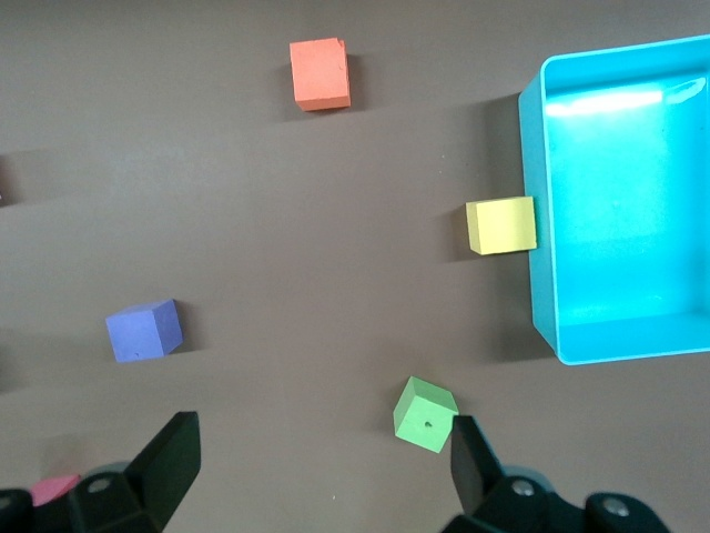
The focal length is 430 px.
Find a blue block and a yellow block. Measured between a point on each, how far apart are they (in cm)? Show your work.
Blue block: at (144, 332), depth ≈ 52.4 cm
Yellow block: at (501, 224), depth ≈ 48.3 cm
Gap in the image plane ≈ 44.3 cm
Depth gap = 52.4 - 48.3 = 4.1 cm
Total distance = √(gap in the image plane² + depth gap²) = √(44.3² + 4.1²) = 44.5 cm
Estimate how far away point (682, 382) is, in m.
0.57
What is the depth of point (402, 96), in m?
0.52
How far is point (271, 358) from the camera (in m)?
0.58
